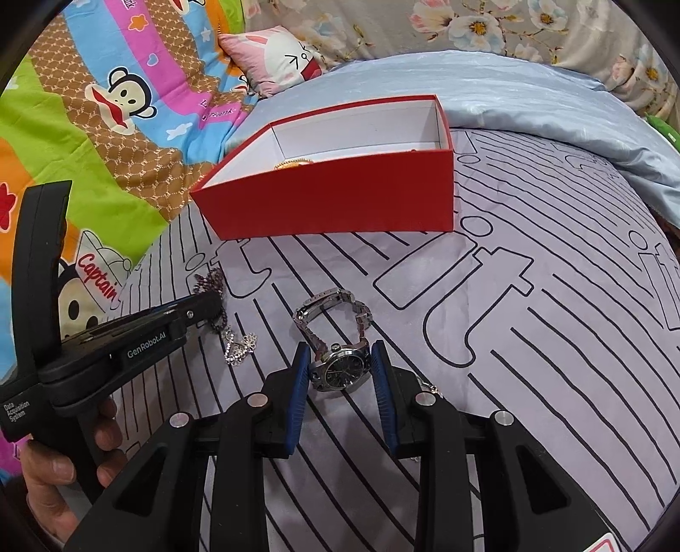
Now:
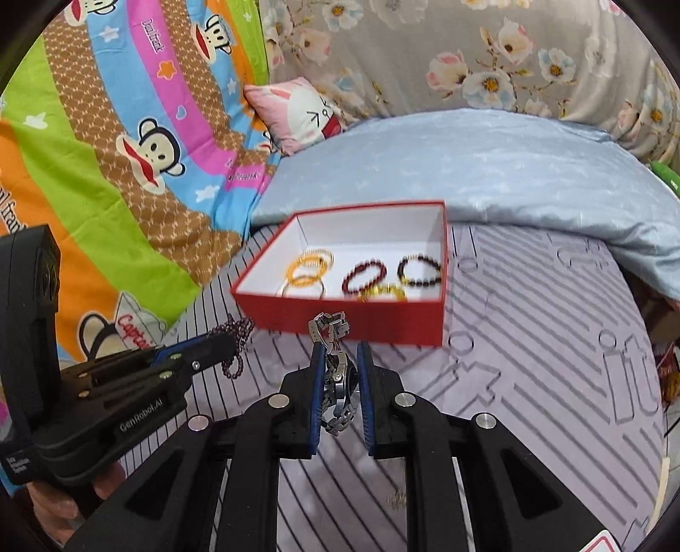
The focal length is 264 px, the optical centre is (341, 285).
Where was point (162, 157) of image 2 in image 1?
[132, 102]
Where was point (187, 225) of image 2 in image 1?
[157, 162]
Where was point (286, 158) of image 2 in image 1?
[264, 100]
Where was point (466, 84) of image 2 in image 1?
[452, 26]
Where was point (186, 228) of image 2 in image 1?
[156, 164]
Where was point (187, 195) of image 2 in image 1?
[158, 134]
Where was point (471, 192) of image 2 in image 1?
[464, 100]
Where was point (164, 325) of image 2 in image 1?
[129, 263]
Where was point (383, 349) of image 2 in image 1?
[378, 235]
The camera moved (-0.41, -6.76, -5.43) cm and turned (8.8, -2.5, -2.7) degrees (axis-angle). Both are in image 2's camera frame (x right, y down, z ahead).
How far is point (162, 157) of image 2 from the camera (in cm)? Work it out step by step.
Match in image 1: (132, 102)
Lens distortion: too large to triangulate
Depth ~ 46.0 cm
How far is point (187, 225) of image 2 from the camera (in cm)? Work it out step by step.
Match in image 1: (157, 162)
Lens distortion: too large to triangulate
Depth ~ 47.8 cm
